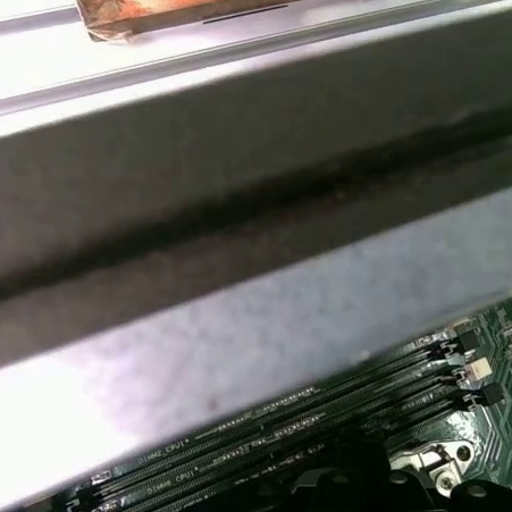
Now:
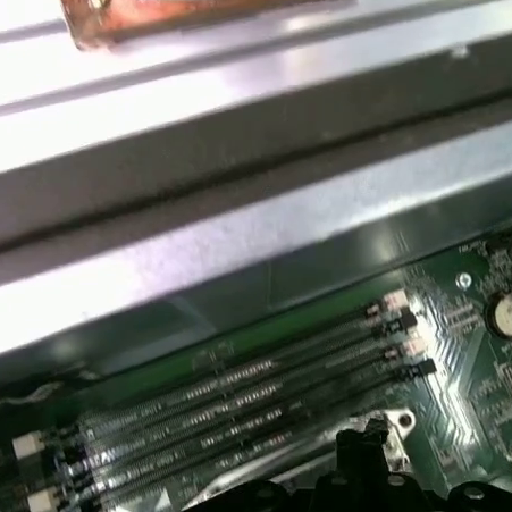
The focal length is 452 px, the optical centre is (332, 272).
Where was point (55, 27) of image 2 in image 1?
[62, 17]
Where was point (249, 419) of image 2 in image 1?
[289, 455]
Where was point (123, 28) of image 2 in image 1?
[141, 16]
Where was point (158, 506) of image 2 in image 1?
out of view
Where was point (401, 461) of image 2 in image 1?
hidden
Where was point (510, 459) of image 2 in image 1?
out of view
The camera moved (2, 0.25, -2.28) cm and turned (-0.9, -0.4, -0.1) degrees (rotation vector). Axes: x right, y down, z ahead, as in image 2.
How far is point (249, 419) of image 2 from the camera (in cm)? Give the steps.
Match in image 1: (289, 455)
Lens distortion: small
With the camera's turn undone = (289, 455) rotated by (0.9, 0.4, 0.1) degrees = (292, 447)
Disparity in x = 292 − 249 = 43 px
Pixels from centre = 292 − 332 = -40 px
Depth = (focal length × move right − pixels from centre × move ahead) / disparity = (452 × 2 − (-40) × (-2.28)) / 43 = (904 − 91.2) / 43 = 812.8 / 43 = 18.9 cm
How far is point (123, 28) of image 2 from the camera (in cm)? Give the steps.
Match in image 1: (141, 16)
Lens distortion: small
With the camera's turn undone = (141, 16) rotated by (0.9, 0.4, 0.1) degrees = (143, 7)
Disparity in y = 7 − 28 = -21 px
Pixels from centre = 7 − 272 = -265 px
Depth = (focal length × move down − pixels from centre × move ahead) / disparity = (452 × 0.25 − (-265) × (-2.28)) / (-21) = (113 − 604.2) / (-21) = -491.2 / (-21) = 23.4 cm
